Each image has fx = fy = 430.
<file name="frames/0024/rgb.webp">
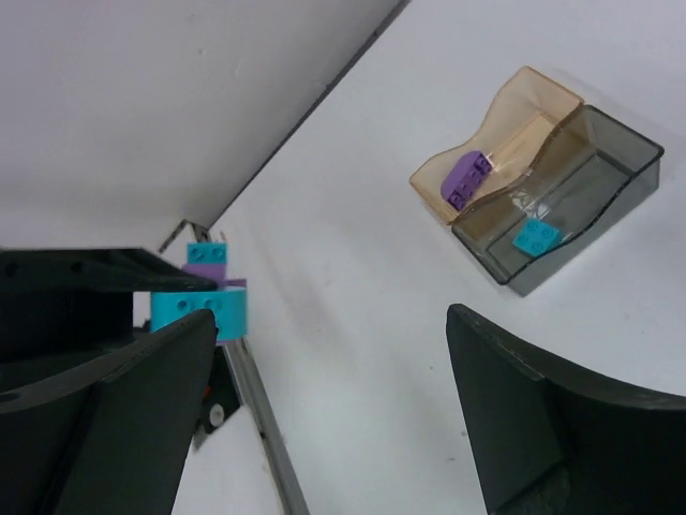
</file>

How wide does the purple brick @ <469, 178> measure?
The real-world width of the purple brick @ <469, 178> is close to 0.035 m.
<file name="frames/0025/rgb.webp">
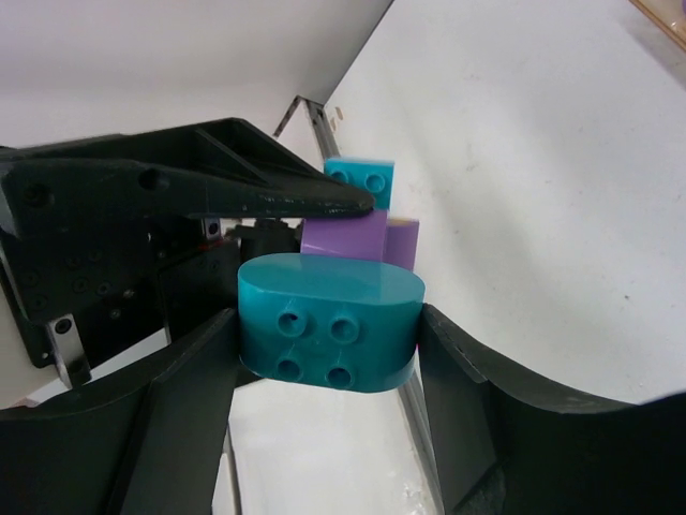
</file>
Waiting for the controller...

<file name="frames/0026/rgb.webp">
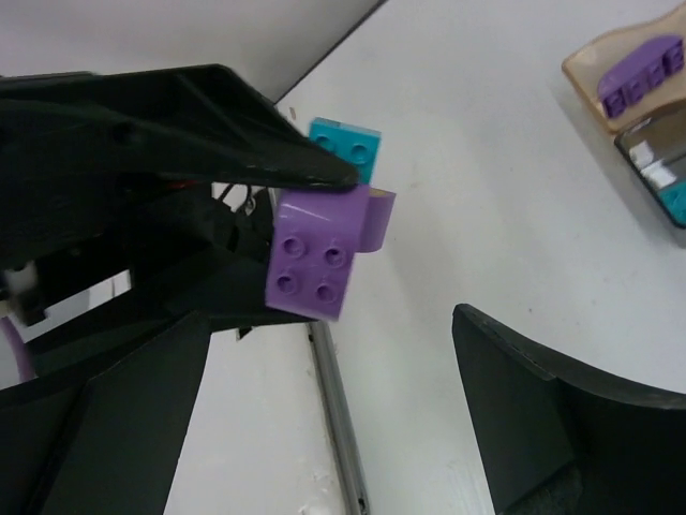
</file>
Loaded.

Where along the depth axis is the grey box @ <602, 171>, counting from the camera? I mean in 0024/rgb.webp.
In camera coordinates, the grey box @ <602, 171> has a depth of 0.397 m.
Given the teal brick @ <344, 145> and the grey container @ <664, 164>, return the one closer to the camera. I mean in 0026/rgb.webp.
The nearer to the camera, of the teal brick @ <344, 145> and the grey container @ <664, 164>, is the teal brick.
